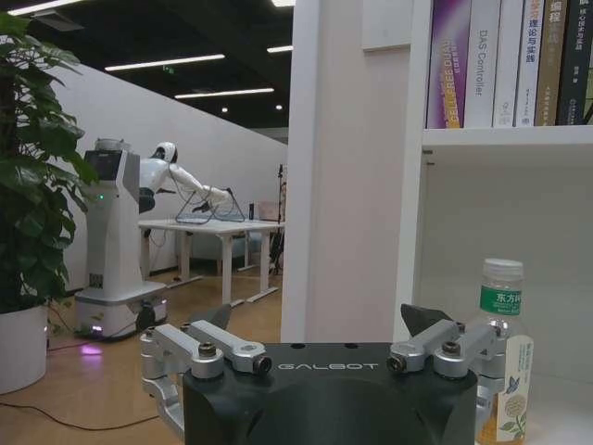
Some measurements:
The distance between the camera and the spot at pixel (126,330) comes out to 2.43 m.
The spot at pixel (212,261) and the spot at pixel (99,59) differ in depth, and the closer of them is the spot at pixel (212,261).
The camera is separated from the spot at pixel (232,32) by 5.35 m.
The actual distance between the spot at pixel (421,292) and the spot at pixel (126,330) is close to 2.32 m.
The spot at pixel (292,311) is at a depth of 0.72 m.
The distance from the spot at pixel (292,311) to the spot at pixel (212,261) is 4.30 m.
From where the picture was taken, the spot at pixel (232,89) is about 6.61 m away.
